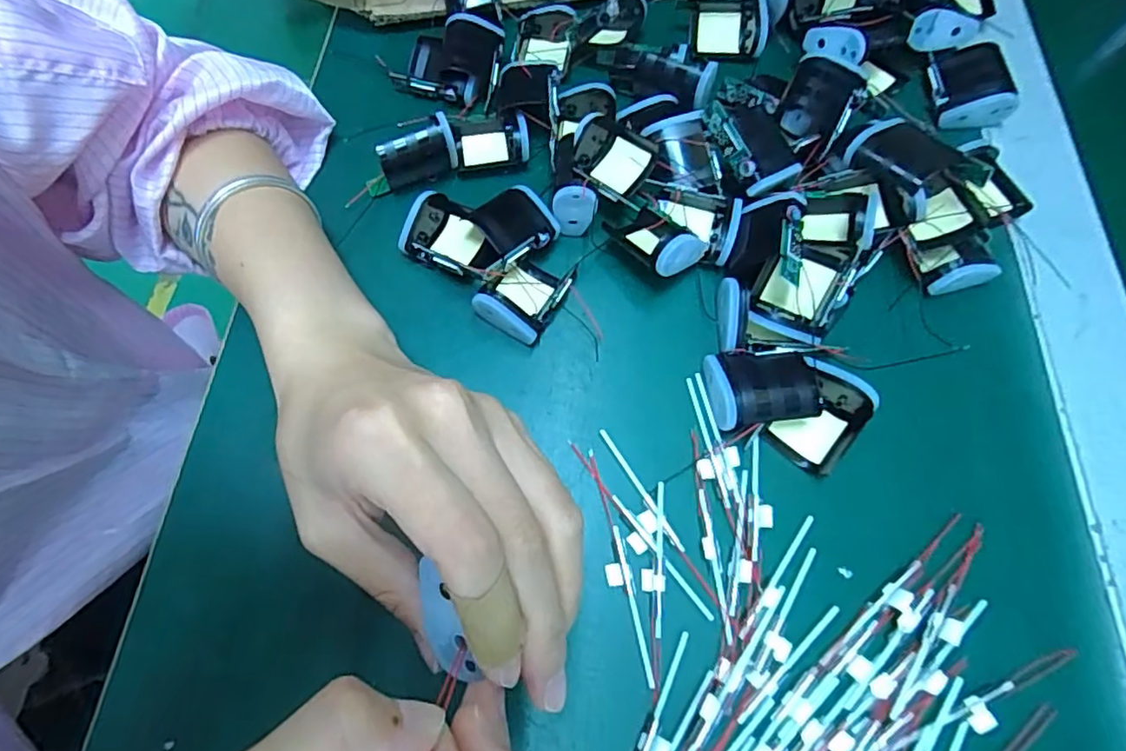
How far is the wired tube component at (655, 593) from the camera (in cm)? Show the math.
Edge pixels: (656, 484), (655, 704)
Actual size: about 9.0 cm
Size in the image = sqrt((656 - 655)^2 + (704 - 484)^2) = 220 px
Focal length: about 610 px
Depth = focal length * actual size / size in the image = 610 * 9.0 / 220 = 25.0 cm
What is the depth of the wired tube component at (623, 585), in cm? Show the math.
Edge pixels: (587, 455), (652, 693)
Actual size: about 10.4 cm
Size in the image = sqrt((652 - 587)^2 + (693 - 455)^2) = 247 px
Depth = focal length * actual size / size in the image = 610 * 10.4 / 247 = 25.7 cm
